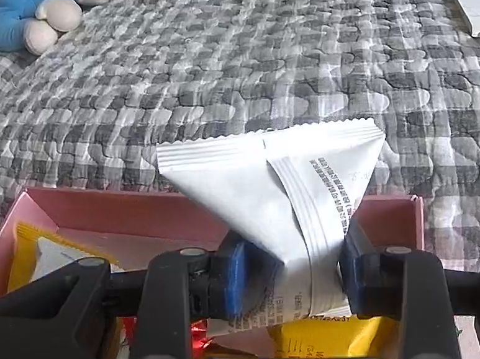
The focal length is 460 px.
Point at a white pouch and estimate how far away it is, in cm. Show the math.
Position in the image: (289, 188)
Endpoints: (267, 132), (294, 319)
Apparent size = √((294 − 267)² + (319 − 132)²) = 189 px
Actual size ≈ 5.3 cm
Distance from the camera = focal length × actual size ÷ apparent size = 460 × 5.3 ÷ 189 = 12.9 cm
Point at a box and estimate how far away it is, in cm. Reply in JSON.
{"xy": [130, 227], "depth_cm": 26.9}
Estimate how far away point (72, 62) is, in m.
0.444
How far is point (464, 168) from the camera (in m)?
0.243
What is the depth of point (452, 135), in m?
0.253
